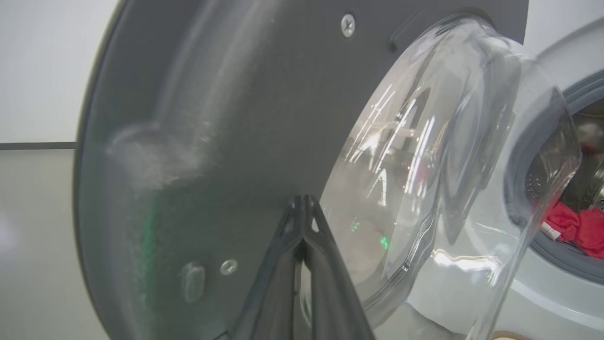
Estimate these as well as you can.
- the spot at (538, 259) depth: 15.3 in
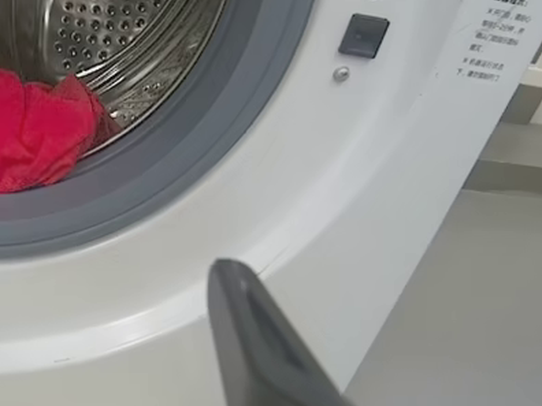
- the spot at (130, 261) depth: 16.4 in
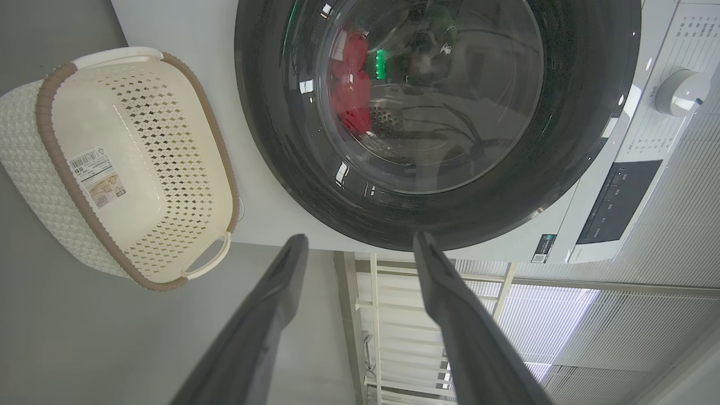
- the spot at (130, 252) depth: 17.1 in
